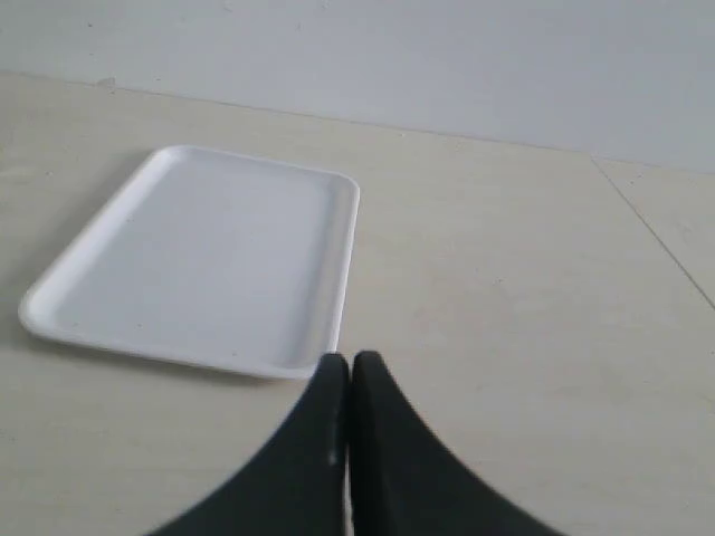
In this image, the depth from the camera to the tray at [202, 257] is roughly 415 mm.
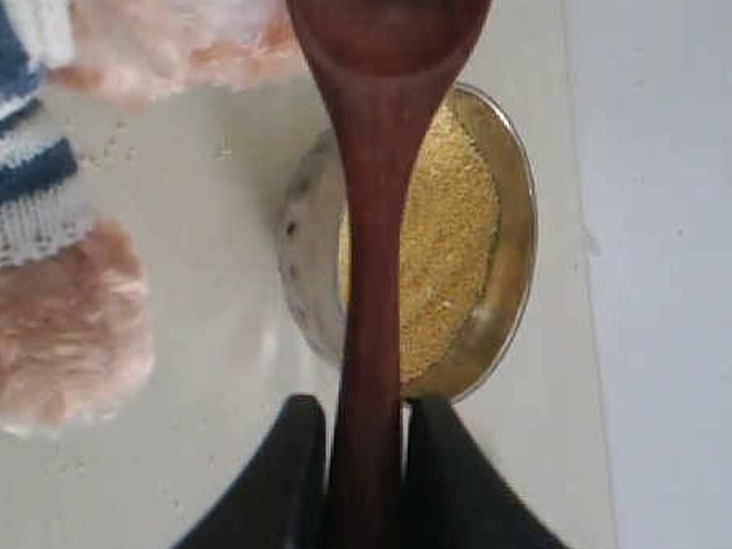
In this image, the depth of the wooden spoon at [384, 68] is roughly 120 mm.
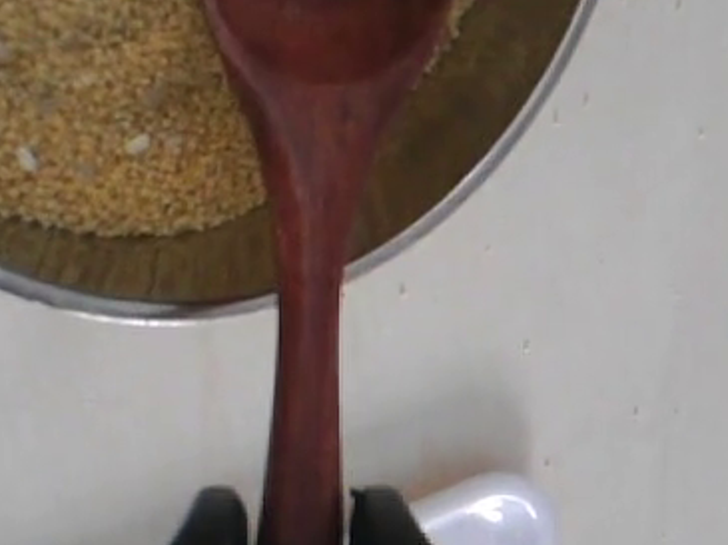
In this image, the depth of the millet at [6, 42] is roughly 134 mm.
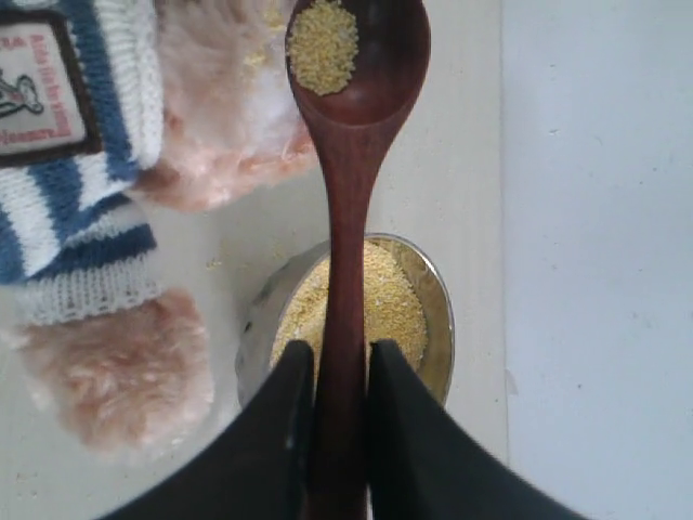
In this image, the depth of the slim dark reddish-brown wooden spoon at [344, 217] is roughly 114 mm.
